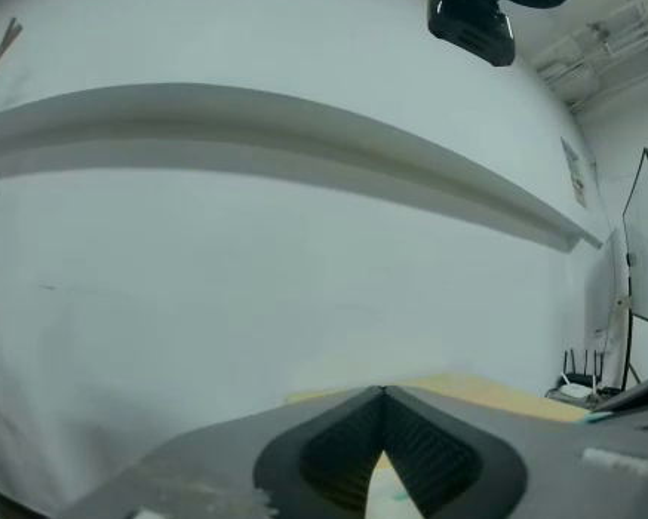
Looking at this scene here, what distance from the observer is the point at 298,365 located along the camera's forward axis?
537 millimetres

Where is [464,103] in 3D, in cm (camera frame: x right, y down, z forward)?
(49.6, -60.5, 63.7)

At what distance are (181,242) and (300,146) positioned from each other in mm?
402

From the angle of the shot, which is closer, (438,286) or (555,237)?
(438,286)

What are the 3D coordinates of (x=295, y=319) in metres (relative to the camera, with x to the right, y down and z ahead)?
(-0.072, 0.148, 0.552)

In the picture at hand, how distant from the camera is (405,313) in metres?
0.621

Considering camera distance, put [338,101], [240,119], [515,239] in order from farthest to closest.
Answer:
[515,239] → [240,119] → [338,101]

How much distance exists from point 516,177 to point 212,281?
3.592ft

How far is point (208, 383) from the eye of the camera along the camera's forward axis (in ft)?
1.590

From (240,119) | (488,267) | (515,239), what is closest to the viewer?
(240,119)

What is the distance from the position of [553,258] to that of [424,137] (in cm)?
118.6

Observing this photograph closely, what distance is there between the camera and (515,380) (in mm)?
714

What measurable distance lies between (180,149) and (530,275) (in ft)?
4.824

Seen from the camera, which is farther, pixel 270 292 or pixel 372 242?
pixel 372 242

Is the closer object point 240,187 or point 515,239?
point 240,187

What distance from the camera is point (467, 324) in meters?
0.675

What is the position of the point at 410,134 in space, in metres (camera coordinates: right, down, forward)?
(0.224, -0.352, 0.543)

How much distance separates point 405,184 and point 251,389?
2.442 feet

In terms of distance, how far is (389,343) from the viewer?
597 mm

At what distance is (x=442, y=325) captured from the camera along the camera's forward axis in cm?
64.8

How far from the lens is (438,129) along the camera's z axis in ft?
1.877

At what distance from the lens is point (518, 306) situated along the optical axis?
0.761m

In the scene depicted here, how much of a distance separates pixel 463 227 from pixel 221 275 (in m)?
0.800
